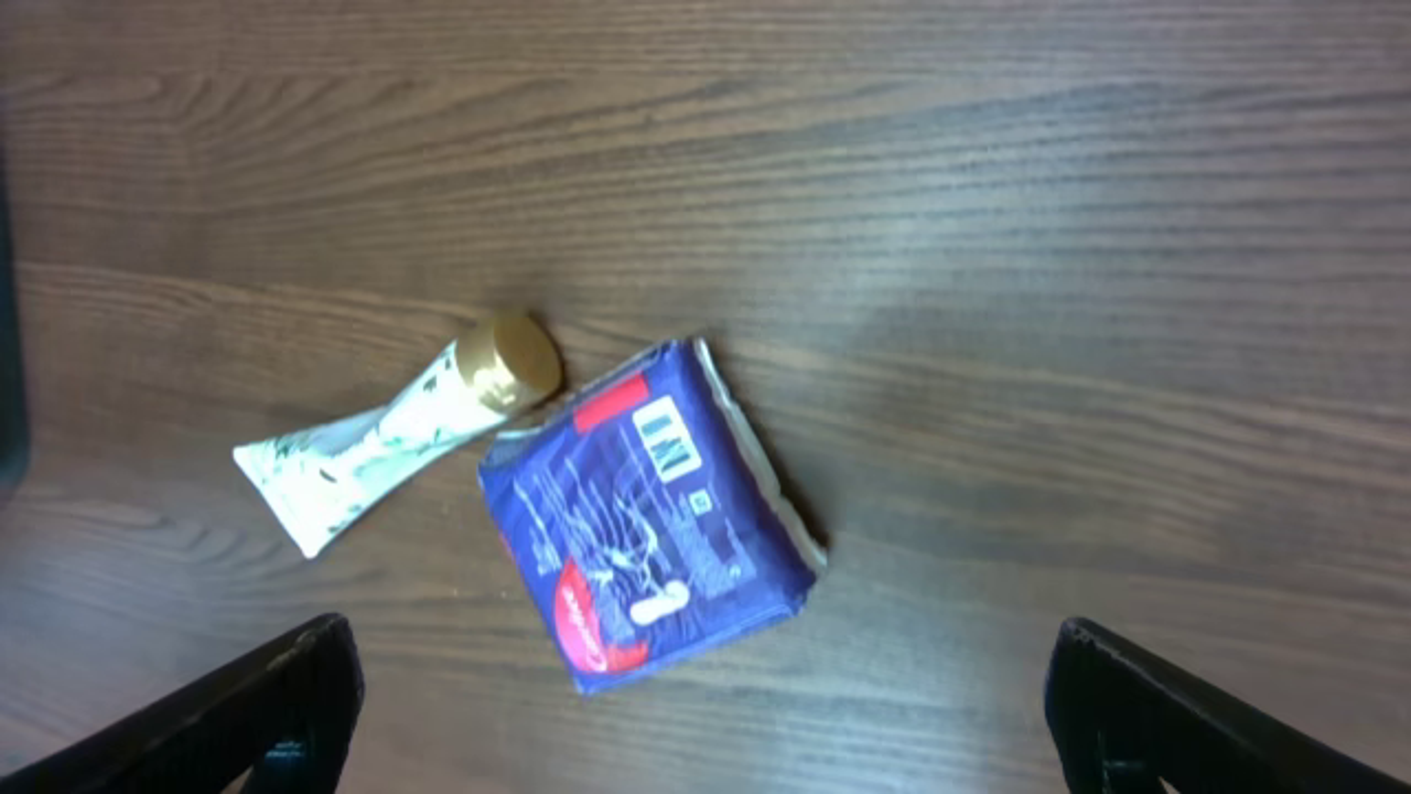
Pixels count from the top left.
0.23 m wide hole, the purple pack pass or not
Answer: yep
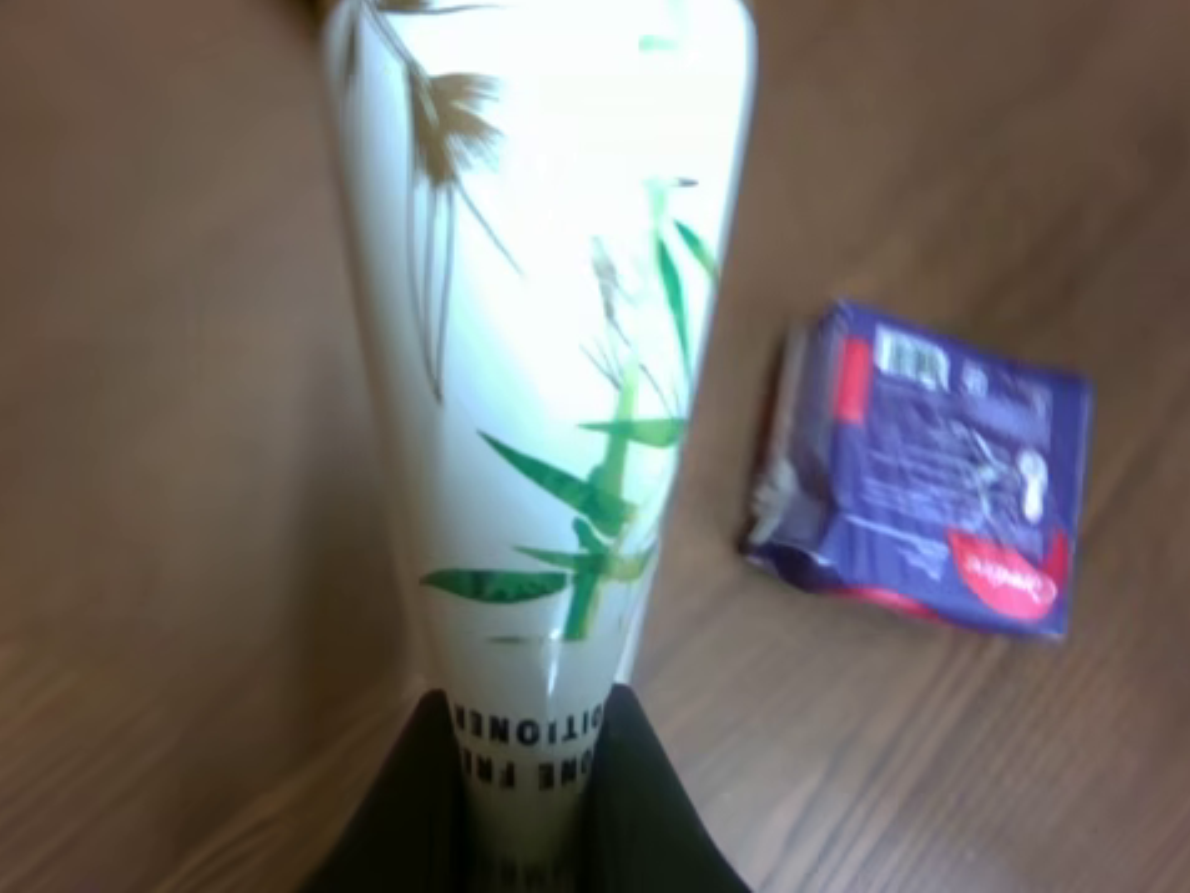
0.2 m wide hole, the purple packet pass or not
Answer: yep
